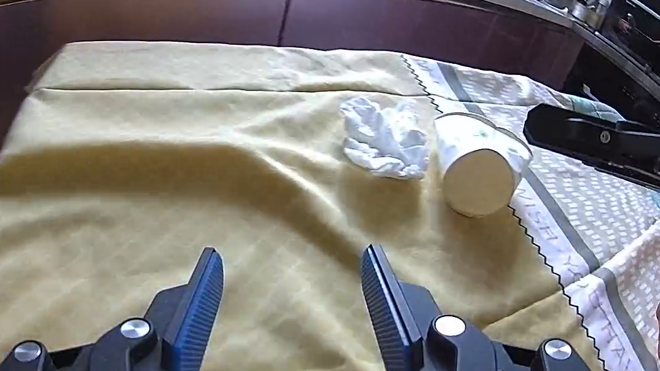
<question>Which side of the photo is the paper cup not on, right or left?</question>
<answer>left</answer>
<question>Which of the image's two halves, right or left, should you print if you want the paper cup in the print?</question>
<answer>right</answer>
